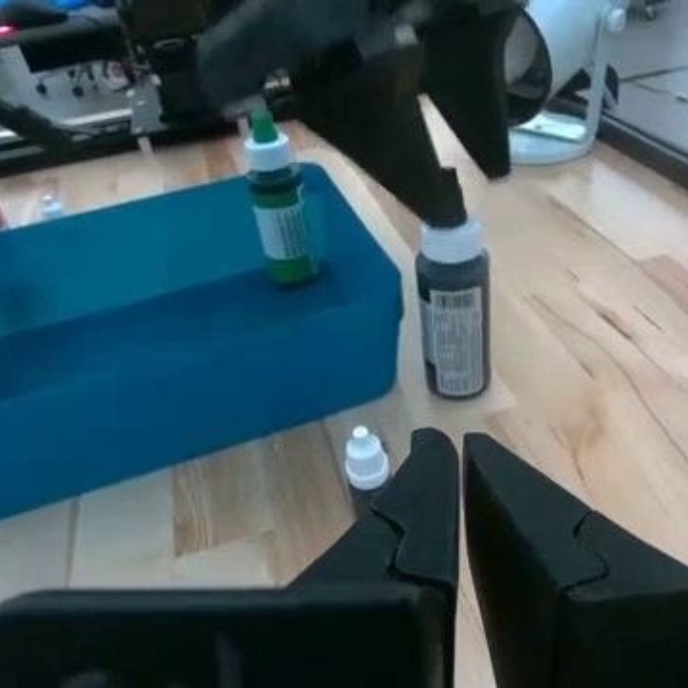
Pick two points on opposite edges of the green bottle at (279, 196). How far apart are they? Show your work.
Actual span: about 3.1 cm
Edge pixels: (253, 202), (301, 192)
Span in the image = sqrt((301 - 253)^2 + (202 - 192)^2) = 49 px
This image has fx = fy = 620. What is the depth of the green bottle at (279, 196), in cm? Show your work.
Distance from the camera = focal length * actual span / span in the image = 620 * 3.1 / 49 = 39.2 cm
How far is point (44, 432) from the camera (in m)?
0.264
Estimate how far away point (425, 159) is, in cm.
24.0
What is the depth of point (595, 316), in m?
0.370
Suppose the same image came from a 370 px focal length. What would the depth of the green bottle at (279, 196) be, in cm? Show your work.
Distance from the camera = focal length * actual span / span in the image = 370 * 3.1 / 49 = 23.4 cm
